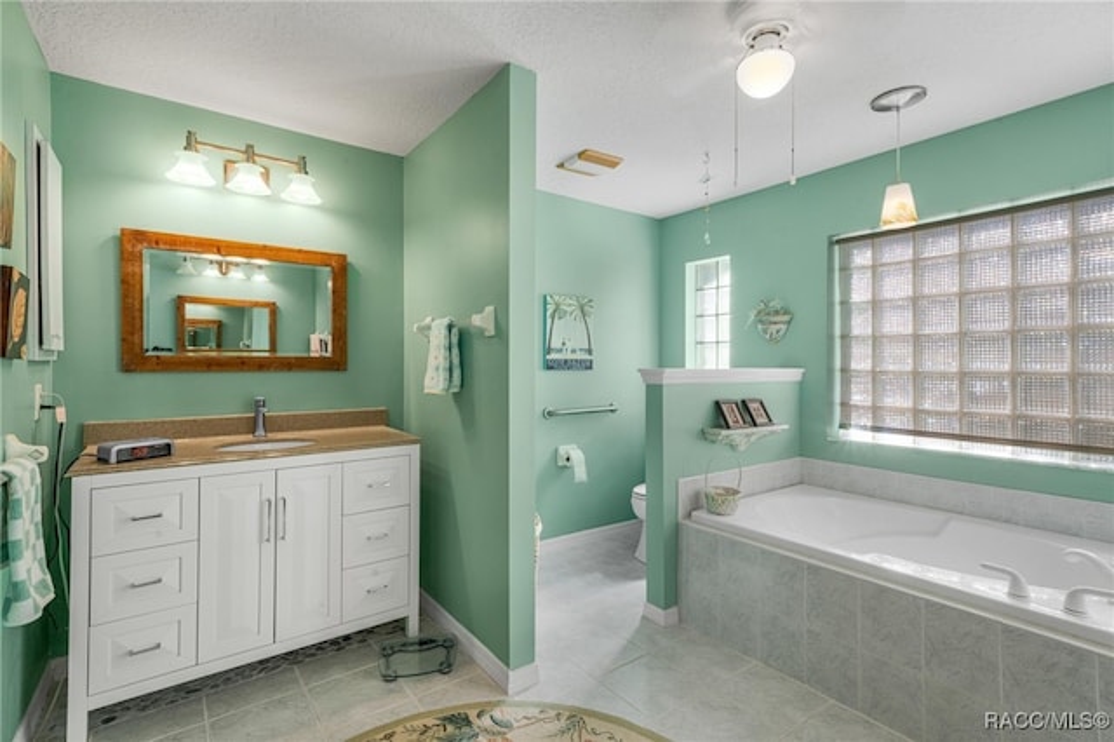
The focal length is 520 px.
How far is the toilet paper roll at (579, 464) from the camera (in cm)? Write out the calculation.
Edges: (575, 446), (581, 482)
Physical size ≈ 25.8 cm
Size in the image = √((581 - 575)² + (482 - 446)²) = 36 px
Distance = focal length × physical size / size in the image = 520 × 25.8 / 36 = 372.7 cm
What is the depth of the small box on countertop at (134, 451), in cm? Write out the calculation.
Edges: (96, 454), (173, 446)
Physical size ≈ 28.9 cm
Size in the image = √((173 - 96)² + (454 - 446)²) = 77 px
Distance = focal length × physical size / size in the image = 520 × 28.9 / 77 = 195.2 cm
